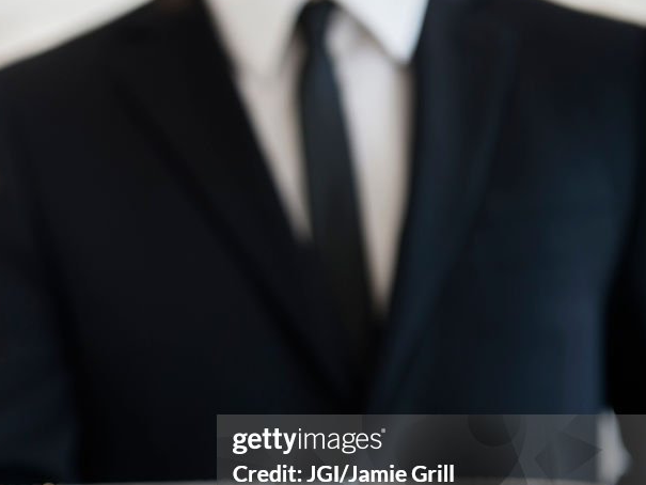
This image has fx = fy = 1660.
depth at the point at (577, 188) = 114.1 cm
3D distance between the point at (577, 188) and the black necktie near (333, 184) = 18.2 cm
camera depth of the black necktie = 108.9 cm
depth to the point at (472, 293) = 107.3 cm
